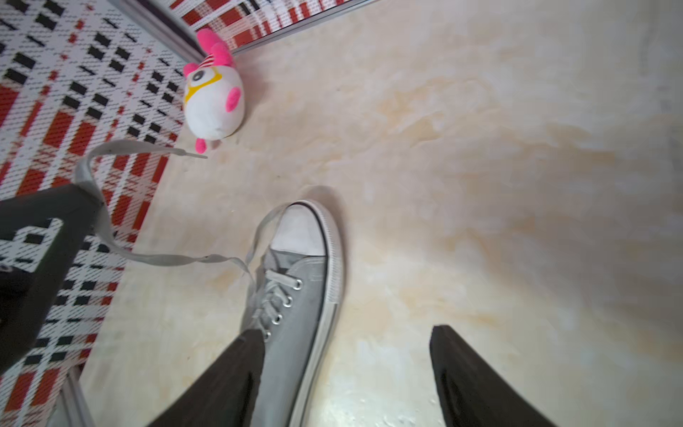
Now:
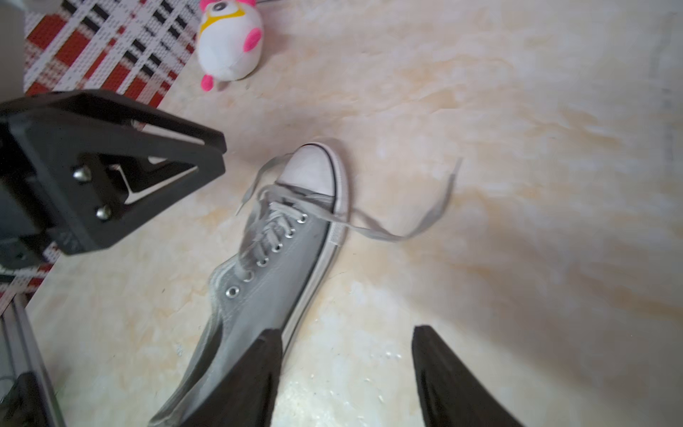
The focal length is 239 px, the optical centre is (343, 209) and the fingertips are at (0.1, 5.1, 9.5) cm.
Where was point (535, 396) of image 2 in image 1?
out of view
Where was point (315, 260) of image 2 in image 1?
[316, 325]
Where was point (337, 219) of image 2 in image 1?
[331, 278]
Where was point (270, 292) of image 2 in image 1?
[277, 367]
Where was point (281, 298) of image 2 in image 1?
[288, 370]
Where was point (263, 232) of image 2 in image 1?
[261, 306]
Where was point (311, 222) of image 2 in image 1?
[306, 287]
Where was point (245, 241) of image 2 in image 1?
[245, 317]
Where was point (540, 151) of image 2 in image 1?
[530, 177]
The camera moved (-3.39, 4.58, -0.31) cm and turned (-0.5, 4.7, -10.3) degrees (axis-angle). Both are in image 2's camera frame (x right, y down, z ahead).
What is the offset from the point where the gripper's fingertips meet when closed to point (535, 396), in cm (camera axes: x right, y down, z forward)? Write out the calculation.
In image 1: out of view, so can't triangulate
Depth ≈ 15.3 cm
Right of the camera ≈ 12.3 cm
Down from the camera ≈ 11.2 cm
Offset = (right, down, depth) - fingertips = (12.3, 11.2, 15.3) - (0.1, 5.1, 9.5) = (12.2, 6.1, 5.8) cm
If I closed now, would that point be between the fingertips? no
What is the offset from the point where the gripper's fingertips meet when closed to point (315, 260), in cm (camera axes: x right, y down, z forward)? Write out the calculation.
In image 1: (316, 325)
Lens distortion: small, but non-square pixels can throw off triangulation
Depth ≈ 21.9 cm
Right of the camera ≈ -2.5 cm
Down from the camera ≈ 4.3 cm
Offset = (right, down, depth) - fingertips = (-2.5, 4.3, 21.9) - (0.1, 5.1, 9.5) = (-2.6, -0.8, 12.4) cm
If I closed now, would that point be between the fingertips? no
